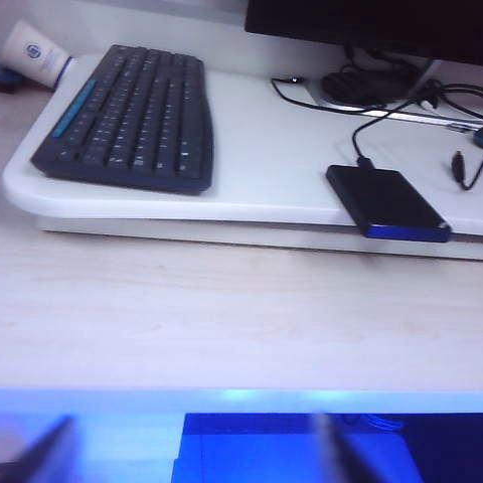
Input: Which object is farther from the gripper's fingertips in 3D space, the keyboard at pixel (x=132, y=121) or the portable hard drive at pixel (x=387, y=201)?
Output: the keyboard
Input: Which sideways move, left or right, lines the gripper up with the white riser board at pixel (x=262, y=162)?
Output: right
